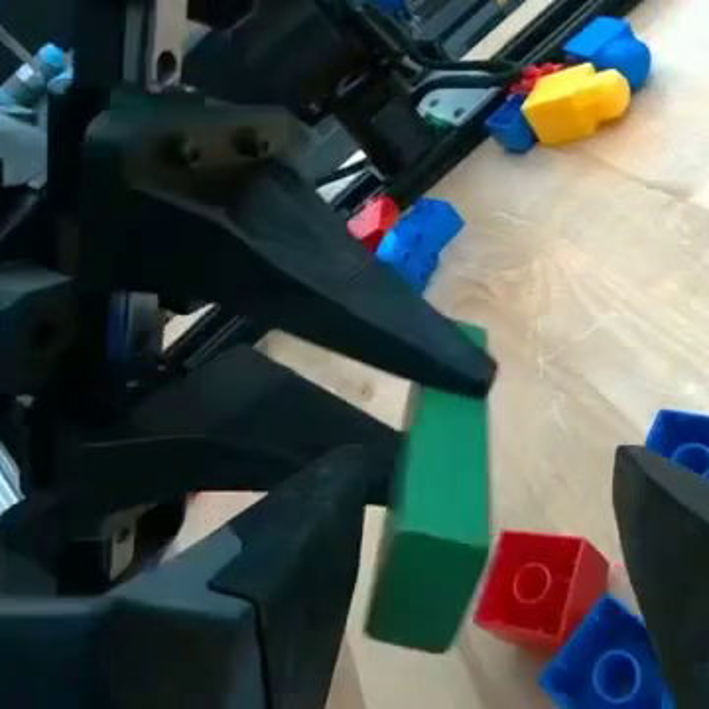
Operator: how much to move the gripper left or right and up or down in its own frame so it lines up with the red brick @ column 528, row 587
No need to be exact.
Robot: 21 millimetres right, 83 millimetres down.
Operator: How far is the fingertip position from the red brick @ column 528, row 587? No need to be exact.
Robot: About 109 millimetres.
